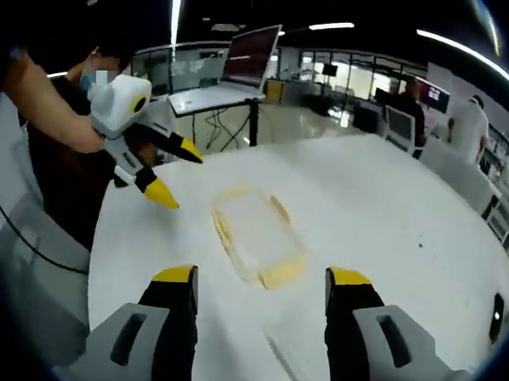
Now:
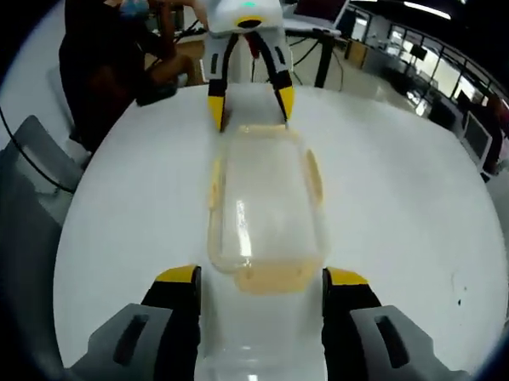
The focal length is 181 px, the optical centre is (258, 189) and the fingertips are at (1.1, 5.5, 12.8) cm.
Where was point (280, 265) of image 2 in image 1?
[283, 264]
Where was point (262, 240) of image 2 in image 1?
[266, 255]
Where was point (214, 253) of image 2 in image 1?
[240, 272]
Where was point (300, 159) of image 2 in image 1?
[267, 203]
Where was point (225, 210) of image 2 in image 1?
[236, 246]
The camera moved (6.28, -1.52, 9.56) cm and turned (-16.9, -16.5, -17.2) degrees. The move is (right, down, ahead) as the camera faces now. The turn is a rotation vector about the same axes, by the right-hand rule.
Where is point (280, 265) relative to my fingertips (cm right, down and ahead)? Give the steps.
Same point in image 1: (283, 264)
Lens distortion: small
With the camera's turn undone = (283, 264) rotated by (16.9, 16.5, 17.2) degrees = (319, 222)
Parallax in y = 222 - 265 = -43 px
Pixels from centre = 222 - 189 = 33 px
Depth = (focal length · move down - pixels from centre · move ahead) / parallax = (181 · (-1.52) - 33 · 9.56) / (-43) = (-275.12 - 315.48) / (-43) = -590.6 / (-43) = 13.7 cm
Right of the camera ≈ 1.8 cm
Down from the camera ≈ 6.1 cm
Offset = (right, down, depth) - fingertips = (1.8, 6.1, 13.7) - (1.1, 5.5, 12.8) = (0.7, 0.6, 0.9) cm
Between the fingers? maybe
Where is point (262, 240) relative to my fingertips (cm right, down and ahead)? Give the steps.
Same point in image 1: (266, 255)
Lens distortion: small
With the camera's turn undone = (266, 255) rotated by (16.9, 16.5, 17.2) degrees = (306, 208)
Parallax in x = 306 - 262 = 44 px
Pixels from centre = 306 - 258 = 48 px
Depth = (focal length · move right - pixels from centre · move ahead) / parallax = (181 · 6.28 - 48 · 9.56) / 44 = (1136.68 - 458.88) / 44 = 677.8 / 44 = 15.4 cm
Right of the camera = (x - centre x) · depth / focal length = (262 - 258) · 15.4 / 181 = 0.3 cm
Down from the camera = (y - centre y) · depth / focal length = (240 - 189) · 15.4 / 181 = 4.3 cm
Offset = (right, down, depth) - fingertips = (0.3, 4.3, 15.4) - (1.1, 5.5, 12.8) = (-0.8, -1.2, 2.6) cm
Between the fingers? no
